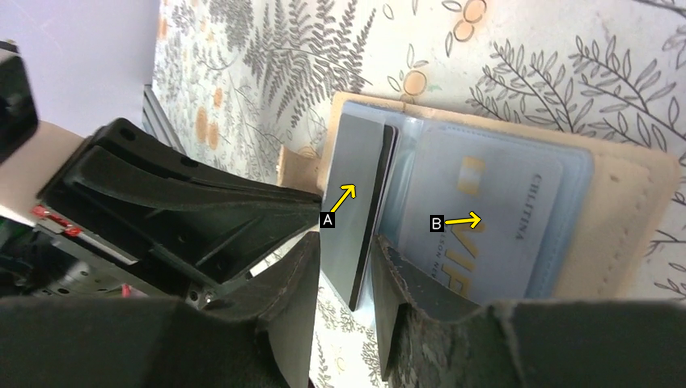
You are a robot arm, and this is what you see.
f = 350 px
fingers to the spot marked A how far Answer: roughly 3.2 centimeters
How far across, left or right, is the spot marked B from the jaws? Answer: 4.6 centimeters to the right
